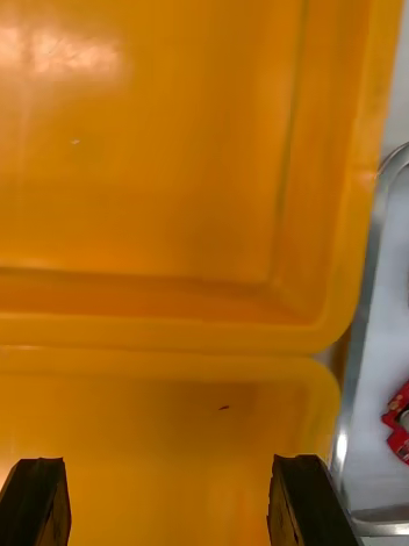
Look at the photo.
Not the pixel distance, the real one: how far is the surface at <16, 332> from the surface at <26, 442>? Approximately 11.4 cm.
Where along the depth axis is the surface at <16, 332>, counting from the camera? Approximately 19.9 cm.
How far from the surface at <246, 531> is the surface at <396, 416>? Approximately 12.8 cm.
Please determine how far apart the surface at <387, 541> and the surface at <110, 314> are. Approximately 29.2 cm.
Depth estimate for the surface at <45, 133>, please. Approximately 24.3 cm.
